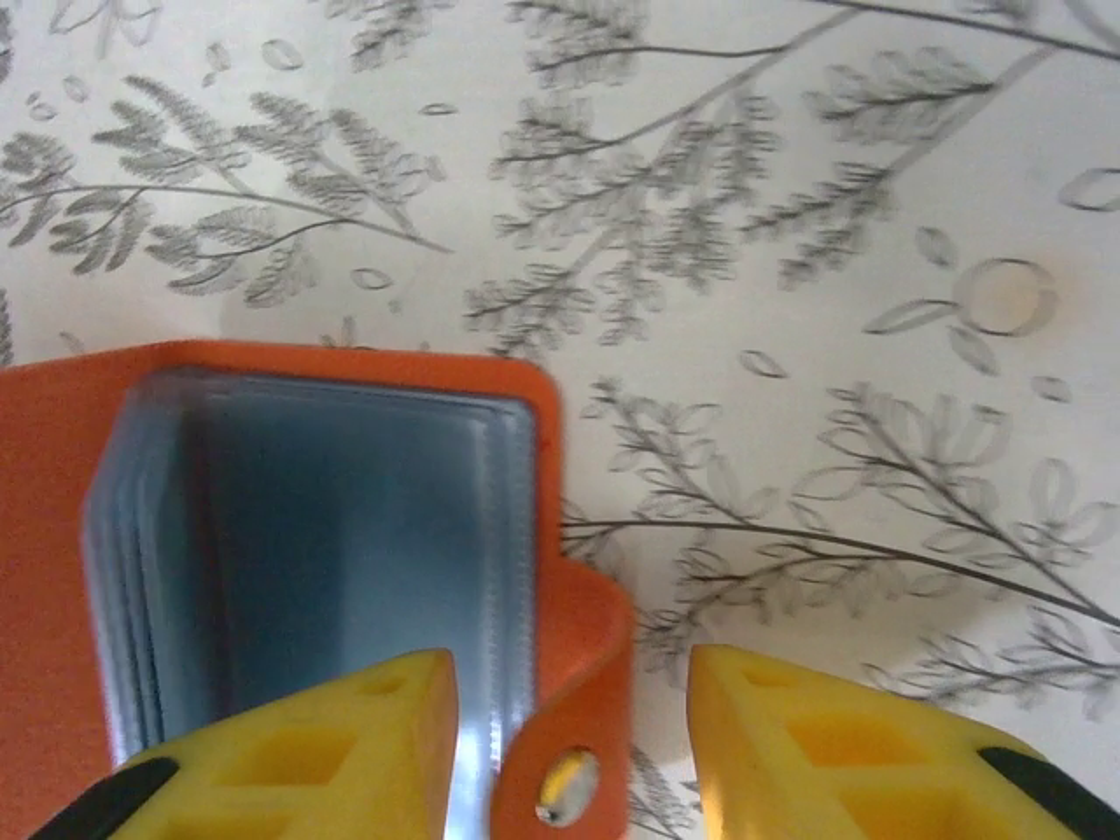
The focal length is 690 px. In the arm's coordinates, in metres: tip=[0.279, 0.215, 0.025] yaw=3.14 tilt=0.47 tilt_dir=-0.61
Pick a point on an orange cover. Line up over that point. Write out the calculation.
Orange cover: at (60, 406)
Spot straight below the gripper: (573, 679)
Offset right in the image ≈ -0.077 m
Offset up in the image ≈ 0.037 m
Image right, in the arm's axes = (cos(yaw), sin(yaw)) = (cos(3.14), sin(3.14)) = (-1.000, 0.002)
Image up, in the arm's axes = (-sin(yaw), cos(yaw)) = (-0.002, -1.000)
Move = offset right · image right + offset up · image up = -0.077 · (-1.000, 0.002) + 0.037 · (-0.002, -1.000) = (0.077, -0.037) m
Target = tip + move = (0.279, 0.215) + (0.077, -0.037) = (0.356, 0.178) m
Length of the move = √(0.077² + (-0.037)²) = 0.085 m
Lined up to begin with (within 0.02 m)? 0.085 ≥ 0.02, so no
